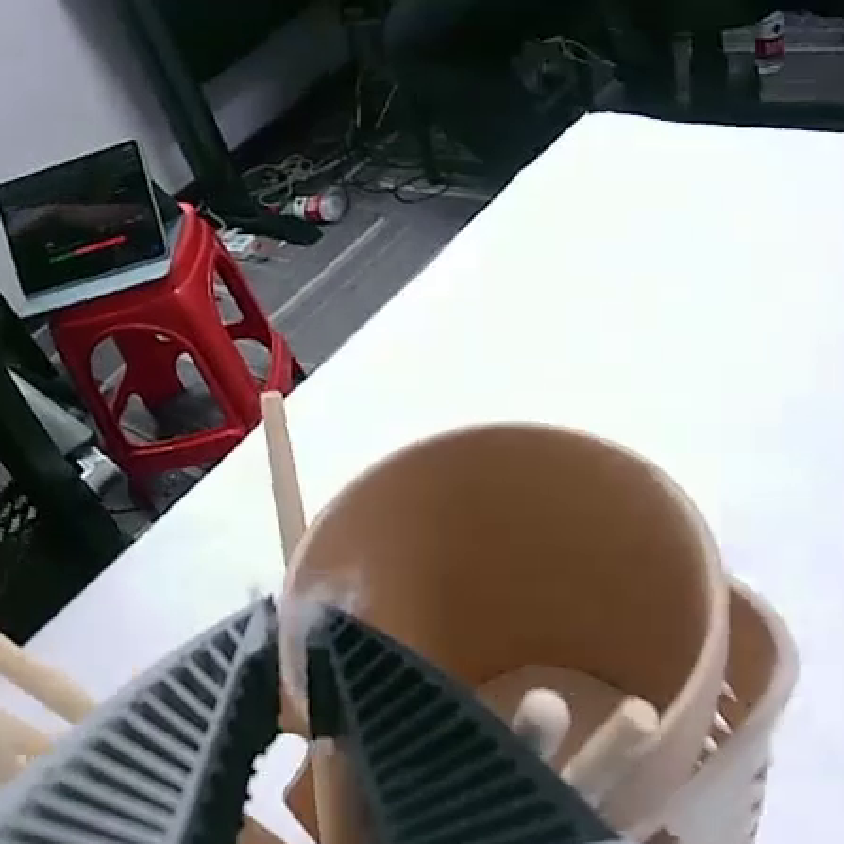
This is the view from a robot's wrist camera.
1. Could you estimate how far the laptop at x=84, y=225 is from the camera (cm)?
129.8 centimeters
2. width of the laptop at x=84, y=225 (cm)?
23.9 centimeters
